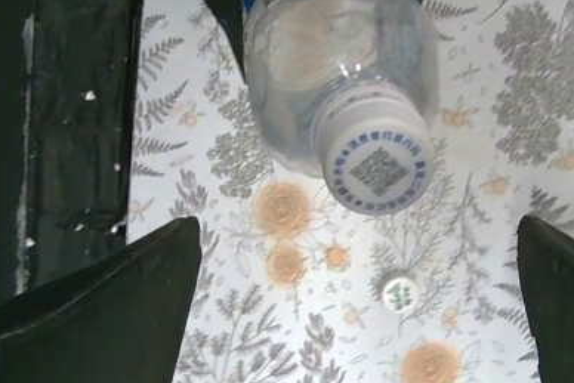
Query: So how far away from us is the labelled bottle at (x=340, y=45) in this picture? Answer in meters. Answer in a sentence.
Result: The distance between the lens and the labelled bottle at (x=340, y=45) is 0.18 m.
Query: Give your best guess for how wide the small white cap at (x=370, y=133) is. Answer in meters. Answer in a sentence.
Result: The small white cap at (x=370, y=133) has a width of 0.03 m.
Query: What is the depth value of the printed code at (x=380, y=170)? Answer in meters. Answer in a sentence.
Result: The scene depth at the printed code at (x=380, y=170) is 0.15 m.
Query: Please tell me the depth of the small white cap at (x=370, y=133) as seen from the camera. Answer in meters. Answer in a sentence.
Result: The camera is separated from the small white cap at (x=370, y=133) by 0.14 m.
